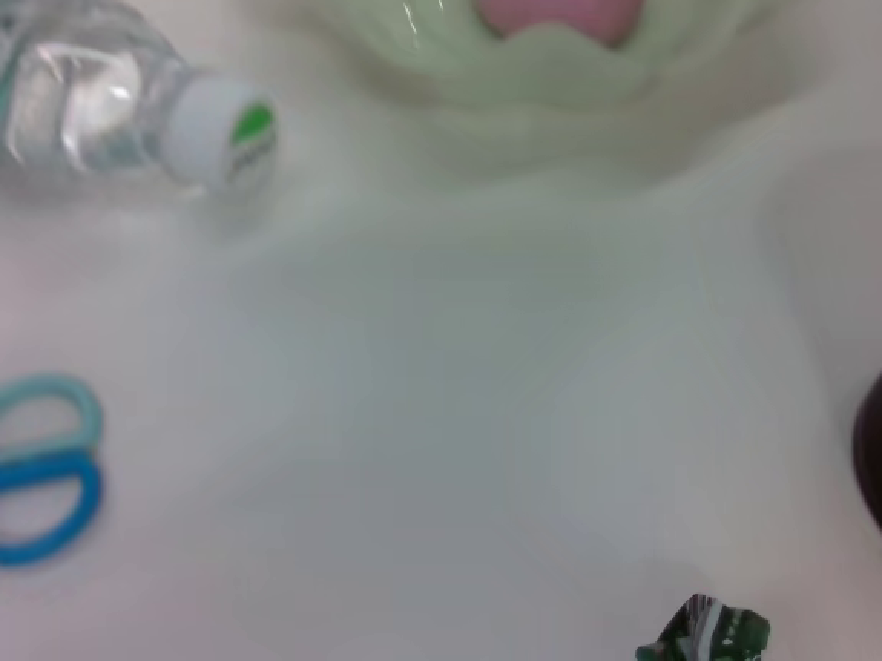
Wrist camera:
(1) If this photo were placed immediately to the right of another photo, would the white cap at x=220, y=140 be closer to the join than to this photo's outer edge? Answer in JSON.
Solution: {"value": "yes"}
(2) If the white cap at x=220, y=140 gets towed away from the middle of the image, which side goes last, right or left? Answer in JSON.
Solution: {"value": "right"}
